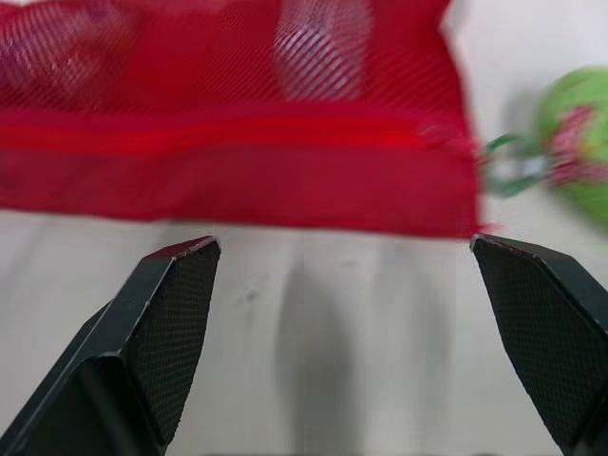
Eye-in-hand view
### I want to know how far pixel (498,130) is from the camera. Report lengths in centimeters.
14.7 centimeters.

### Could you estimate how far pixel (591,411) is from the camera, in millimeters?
60 millimeters.

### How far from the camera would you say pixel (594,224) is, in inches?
5.1 inches.

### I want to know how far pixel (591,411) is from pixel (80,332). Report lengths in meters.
0.086 meters.

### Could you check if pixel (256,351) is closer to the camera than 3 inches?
Nope.

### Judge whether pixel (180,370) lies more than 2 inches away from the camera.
Yep.

